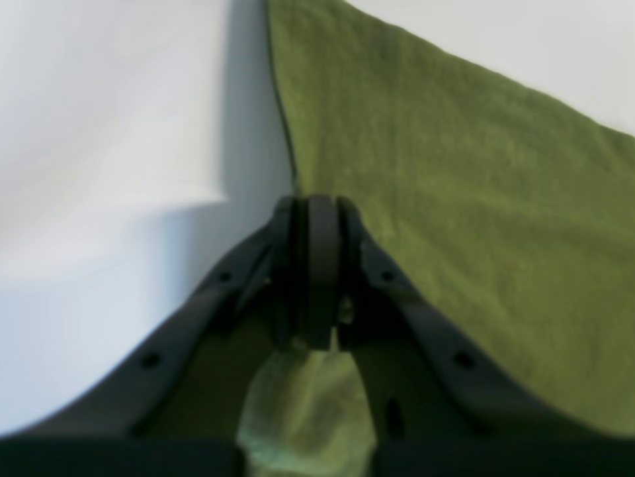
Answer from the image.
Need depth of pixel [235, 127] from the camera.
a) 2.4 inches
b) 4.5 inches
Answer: b) 4.5 inches
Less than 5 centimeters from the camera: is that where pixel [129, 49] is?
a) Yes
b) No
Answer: b) No
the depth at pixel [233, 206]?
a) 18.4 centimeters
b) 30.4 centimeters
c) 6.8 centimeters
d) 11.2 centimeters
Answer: d) 11.2 centimeters
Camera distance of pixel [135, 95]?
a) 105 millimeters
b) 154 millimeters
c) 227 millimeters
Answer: a) 105 millimeters
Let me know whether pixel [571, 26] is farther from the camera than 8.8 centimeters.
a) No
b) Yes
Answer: b) Yes
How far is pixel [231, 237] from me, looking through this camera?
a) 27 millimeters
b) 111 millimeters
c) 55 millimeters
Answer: b) 111 millimeters
